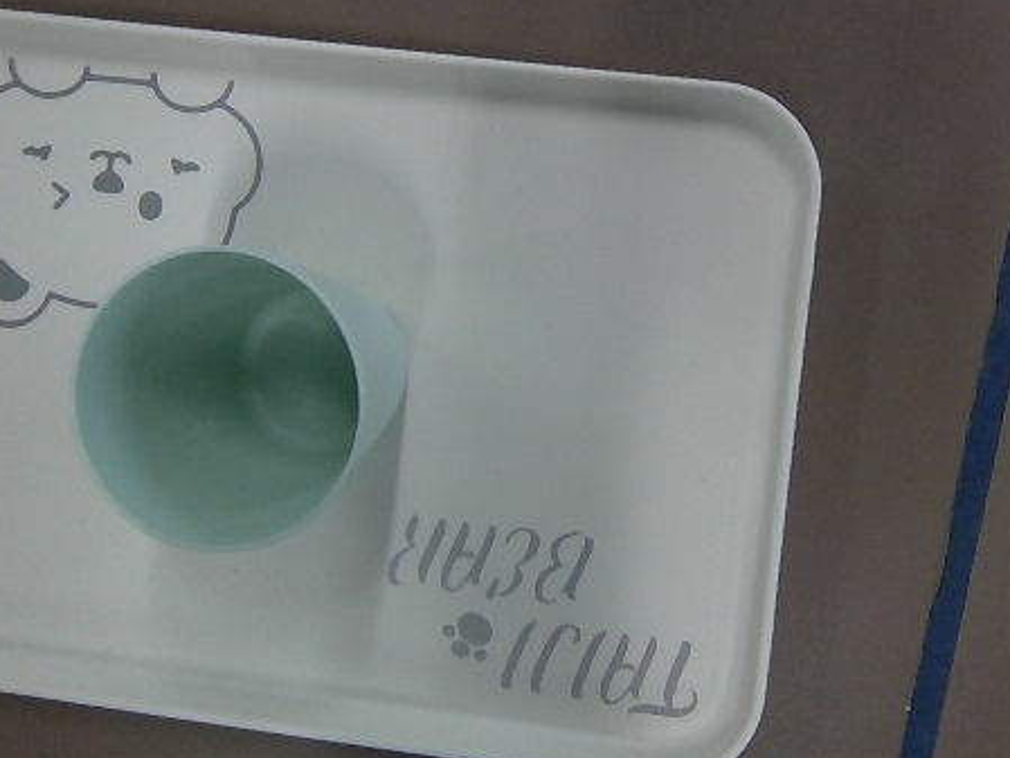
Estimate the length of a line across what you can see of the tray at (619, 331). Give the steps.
Real size ≈ 22.2 cm
Edges: (290, 733), (361, 48)
Size in the image = √((361 − 290)² + (733 − 48)²) = 689 px
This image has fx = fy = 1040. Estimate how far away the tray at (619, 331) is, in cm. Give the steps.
Depth = focal length × real size ÷ size in the image = 1040 × 22.2 ÷ 689 = 33.5 cm
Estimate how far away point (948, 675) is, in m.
0.329
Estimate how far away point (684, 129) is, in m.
0.334
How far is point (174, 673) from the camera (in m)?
0.341
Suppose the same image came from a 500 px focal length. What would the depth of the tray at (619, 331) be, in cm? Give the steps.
Depth = focal length × real size ÷ size in the image = 500 × 22.2 ÷ 689 = 16.1 cm
